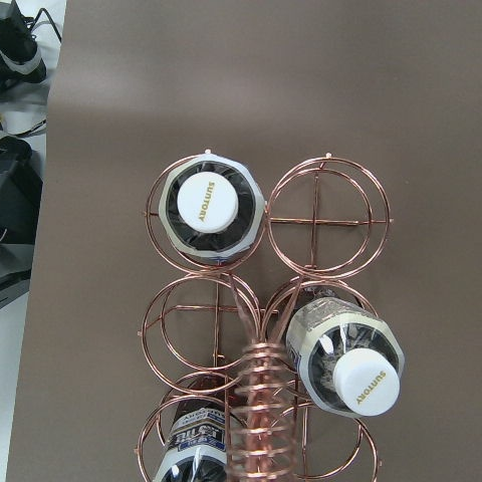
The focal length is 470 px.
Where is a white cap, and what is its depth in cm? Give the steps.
Location: (365, 379)
Opposite edges: (343, 400), (389, 363)
Size in the image = √((389 - 343)² + (400 - 363)²) = 59 px
True size ≈ 3.1 cm
Distance = focal length × true size / size in the image = 470 × 3.1 / 59 = 24.7 cm
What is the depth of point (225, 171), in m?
0.277
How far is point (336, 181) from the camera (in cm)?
44.2
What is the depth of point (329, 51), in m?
0.438
